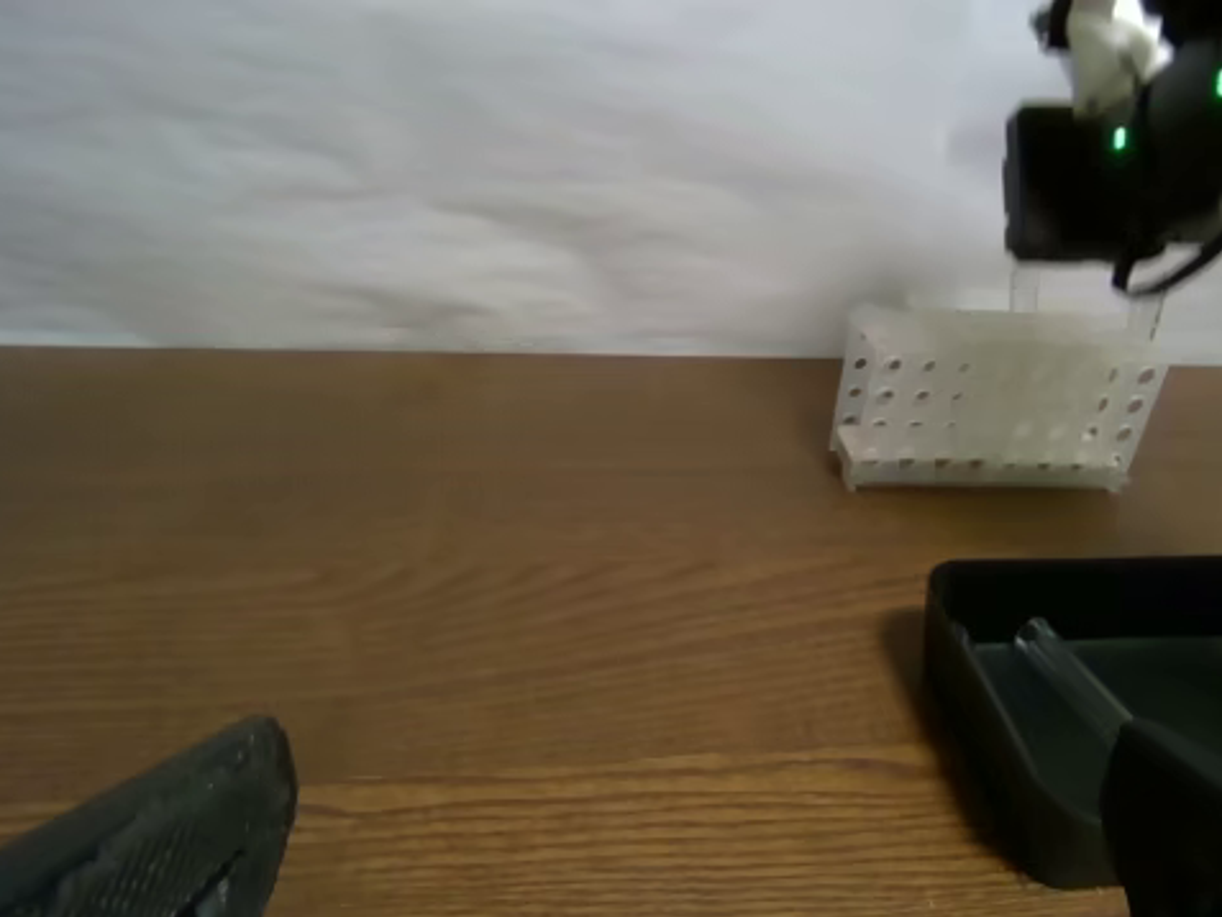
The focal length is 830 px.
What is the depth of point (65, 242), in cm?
54.8
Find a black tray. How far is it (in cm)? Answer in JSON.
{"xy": [1218, 641], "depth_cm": 38.9}
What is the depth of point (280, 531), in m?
0.413
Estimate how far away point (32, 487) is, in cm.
42.9
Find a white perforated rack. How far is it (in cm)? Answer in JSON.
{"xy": [997, 398], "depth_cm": 48.1}
